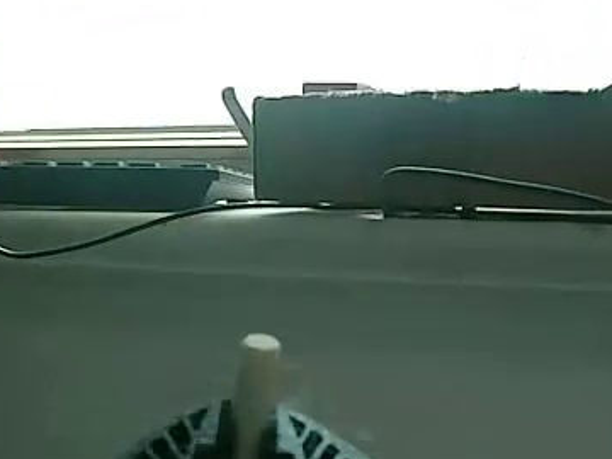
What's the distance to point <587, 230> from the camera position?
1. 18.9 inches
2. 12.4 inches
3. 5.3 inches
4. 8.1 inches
2. 12.4 inches
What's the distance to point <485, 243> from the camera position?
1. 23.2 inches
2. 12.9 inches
2. 12.9 inches
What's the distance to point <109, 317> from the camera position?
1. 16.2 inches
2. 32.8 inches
1. 16.2 inches
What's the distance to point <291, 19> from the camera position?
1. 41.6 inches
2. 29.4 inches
2. 29.4 inches
